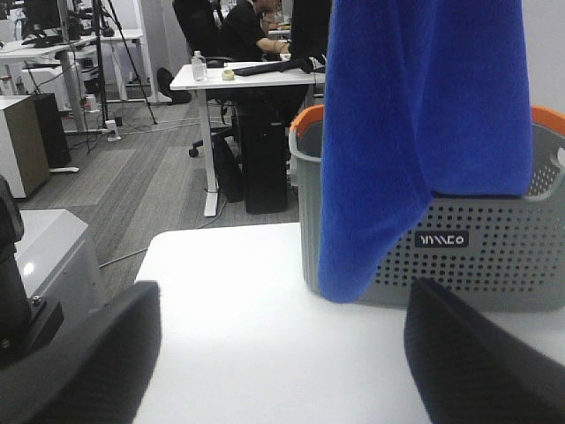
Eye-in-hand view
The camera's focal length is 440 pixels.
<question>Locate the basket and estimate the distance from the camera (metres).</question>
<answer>(494,253), 0.52 meters</answer>
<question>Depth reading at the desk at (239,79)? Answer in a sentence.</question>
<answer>The desk at (239,79) sits about 2.18 meters away.</answer>
